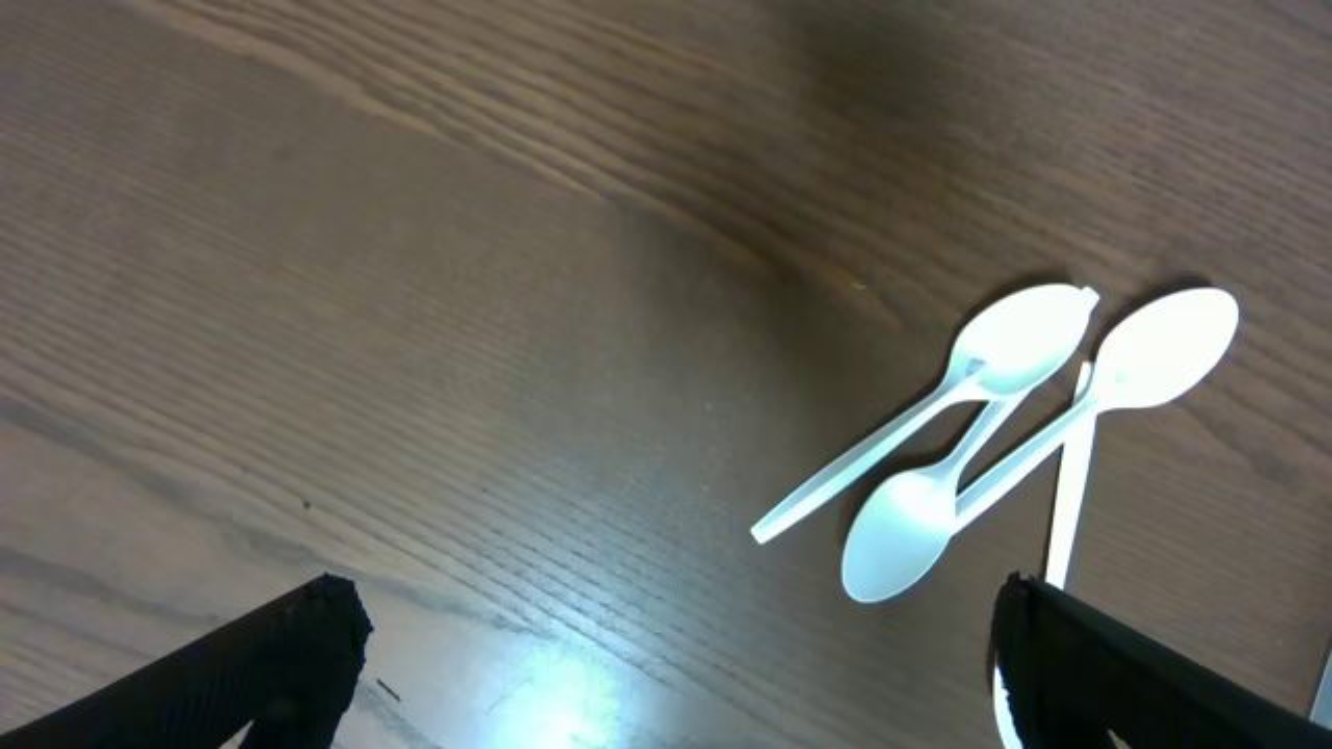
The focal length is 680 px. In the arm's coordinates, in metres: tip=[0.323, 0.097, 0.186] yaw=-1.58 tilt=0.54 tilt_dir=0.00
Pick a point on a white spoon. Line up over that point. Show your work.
White spoon: pixel (1020, 340)
Spot straight below the gripper: (668, 492)
Offset right in the picture: about 0.149 m
Offset up in the picture: about 0.066 m
Picture right, in the arm's axes = (cos(yaw), sin(yaw)) = (cos(-1.58), sin(-1.58)) = (-0.009, -1.000)
Picture up, in the arm's axes = (-sin(yaw), cos(yaw)) = (1.000, -0.009)
Move = offset right * picture right + offset up * picture up = 0.149 * (-0.009, -1.000) + 0.066 * (1.000, -0.009) = (0.065, -0.150) m
Target = tip + move = (0.323, 0.097) + (0.065, -0.150) = (0.388, -0.053) m
Length of the move = sqrt(0.065^2 + (-0.150)^2) = 0.163 m
Lined up to begin with (within 0.02 m)? 0.163 >= 0.02, so no
